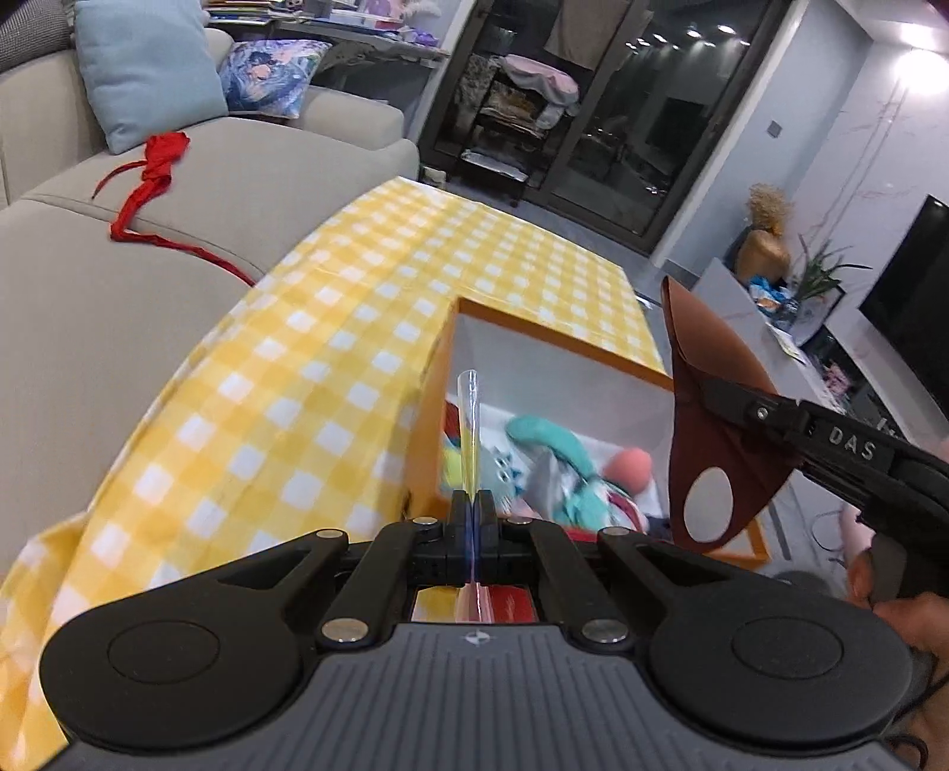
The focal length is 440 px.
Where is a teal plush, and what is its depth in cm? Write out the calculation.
Pixel: (525, 429)
Endpoints: (511, 420), (593, 464)
Size in pixels = √((593 − 511)² + (464 − 420)²) = 93 px
Physical size ≈ 9.3 cm
Distance = focal length × physical size / size in pixels = 440 × 9.3 / 93 = 44.0 cm
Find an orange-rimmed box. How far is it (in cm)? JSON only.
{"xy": [532, 368], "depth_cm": 42.6}
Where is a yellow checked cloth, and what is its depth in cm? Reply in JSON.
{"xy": [278, 435], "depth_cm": 34.3}
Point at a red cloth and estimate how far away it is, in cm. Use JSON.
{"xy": [163, 148], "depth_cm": 56.5}
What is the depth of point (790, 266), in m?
1.927
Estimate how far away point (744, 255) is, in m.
2.046
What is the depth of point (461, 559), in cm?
9.5
